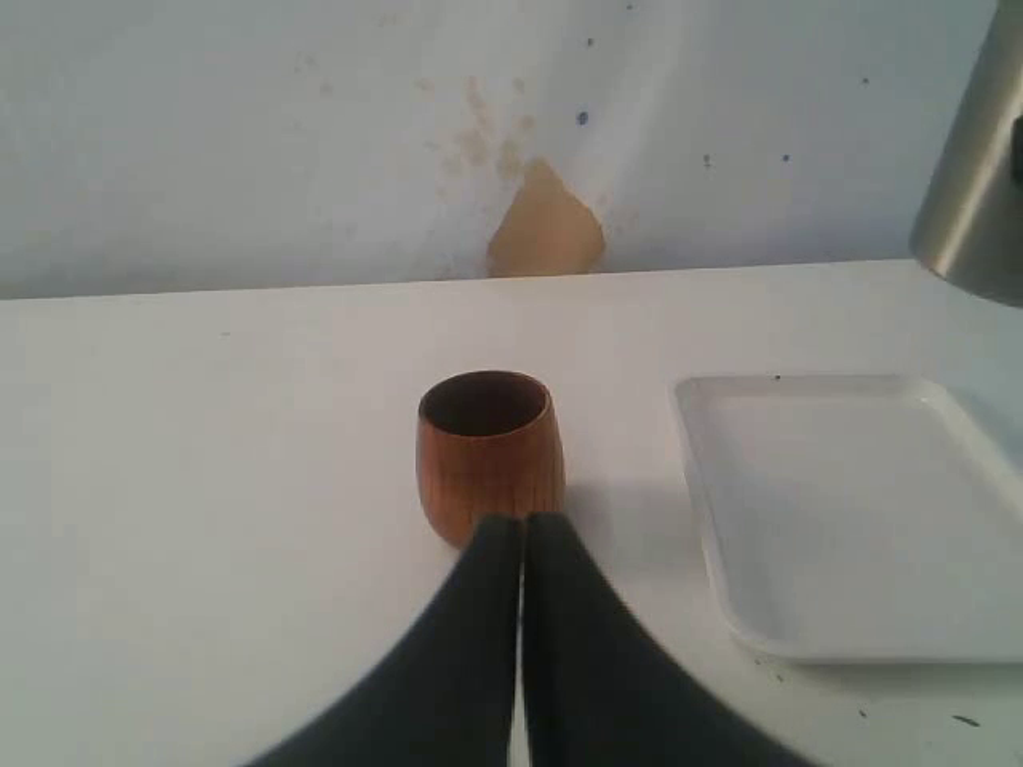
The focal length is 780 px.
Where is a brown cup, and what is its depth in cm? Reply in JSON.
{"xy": [491, 451], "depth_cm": 36.0}
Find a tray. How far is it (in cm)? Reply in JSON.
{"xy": [849, 513], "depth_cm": 42.2}
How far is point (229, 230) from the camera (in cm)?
77.7
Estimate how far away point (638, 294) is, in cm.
70.4
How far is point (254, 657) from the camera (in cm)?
36.0
